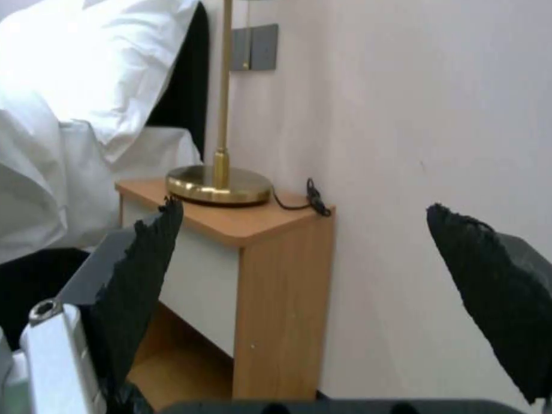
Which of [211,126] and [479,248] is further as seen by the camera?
[211,126]

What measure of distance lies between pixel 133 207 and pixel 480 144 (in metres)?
0.691

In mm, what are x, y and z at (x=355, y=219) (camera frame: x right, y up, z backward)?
(186, -22, -681)

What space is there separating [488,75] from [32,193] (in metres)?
0.819

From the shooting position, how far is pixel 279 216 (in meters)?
0.553

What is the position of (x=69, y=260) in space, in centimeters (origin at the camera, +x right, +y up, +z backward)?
(-45.6, -9.0, -64.0)

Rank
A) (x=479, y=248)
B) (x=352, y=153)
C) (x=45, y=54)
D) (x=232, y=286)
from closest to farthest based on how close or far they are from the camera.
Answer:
(x=479, y=248) < (x=232, y=286) < (x=352, y=153) < (x=45, y=54)

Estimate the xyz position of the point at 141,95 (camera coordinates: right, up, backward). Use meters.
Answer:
(-0.362, 0.225, -0.782)

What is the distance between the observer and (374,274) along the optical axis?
0.661 m

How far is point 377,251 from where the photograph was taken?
0.654 meters

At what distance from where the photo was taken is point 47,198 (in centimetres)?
51.7

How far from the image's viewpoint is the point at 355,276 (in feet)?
2.264

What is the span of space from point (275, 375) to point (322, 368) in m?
0.232

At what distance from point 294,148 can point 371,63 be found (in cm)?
24.2

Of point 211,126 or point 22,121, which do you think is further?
point 211,126

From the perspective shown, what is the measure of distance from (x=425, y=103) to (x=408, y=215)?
0.573ft

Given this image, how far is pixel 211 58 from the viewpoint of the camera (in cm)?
92.7

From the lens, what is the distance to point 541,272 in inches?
3.03

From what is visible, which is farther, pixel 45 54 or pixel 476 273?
pixel 45 54

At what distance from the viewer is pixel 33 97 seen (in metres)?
0.543

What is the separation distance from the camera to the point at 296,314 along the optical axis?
604mm

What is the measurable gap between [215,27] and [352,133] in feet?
1.715

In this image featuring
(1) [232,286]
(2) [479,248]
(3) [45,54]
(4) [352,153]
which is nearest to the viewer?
(2) [479,248]
